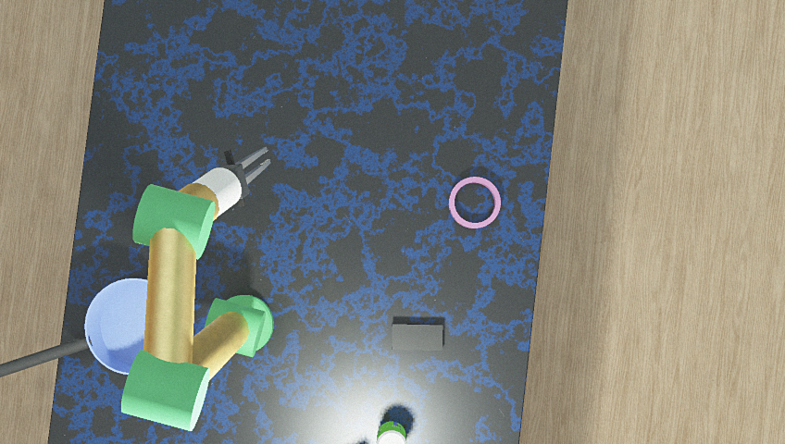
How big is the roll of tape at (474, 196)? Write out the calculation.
True size ≈ 9.3 cm
Edge pixels: (474, 177), (474, 228)
Apparent size = 228 − 177 = 51 px
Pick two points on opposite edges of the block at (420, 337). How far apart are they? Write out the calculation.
True size ≈ 9.1 cm
Edge pixels: (392, 337), (442, 337)
Apparent size = 442 − 392 = 50 px
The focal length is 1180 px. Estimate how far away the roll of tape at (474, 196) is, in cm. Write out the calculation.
Depth = focal length × true size ÷ apparent size = 1180 × 9.3 ÷ 51 = 215.2 cm
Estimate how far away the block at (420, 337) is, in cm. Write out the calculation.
Depth = focal length × true size ÷ apparent size = 1180 × 9.1 ÷ 50 = 214.8 cm
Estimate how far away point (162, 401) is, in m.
1.442
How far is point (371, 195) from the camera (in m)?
2.191
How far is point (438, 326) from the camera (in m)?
2.153
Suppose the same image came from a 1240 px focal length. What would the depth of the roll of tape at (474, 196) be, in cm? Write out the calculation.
Depth = focal length × true size ÷ apparent size = 1240 × 9.3 ÷ 51 = 226.1 cm
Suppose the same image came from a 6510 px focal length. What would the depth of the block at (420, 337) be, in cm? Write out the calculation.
Depth = focal length × true size ÷ apparent size = 6510 × 9.1 ÷ 50 = 1184.8 cm
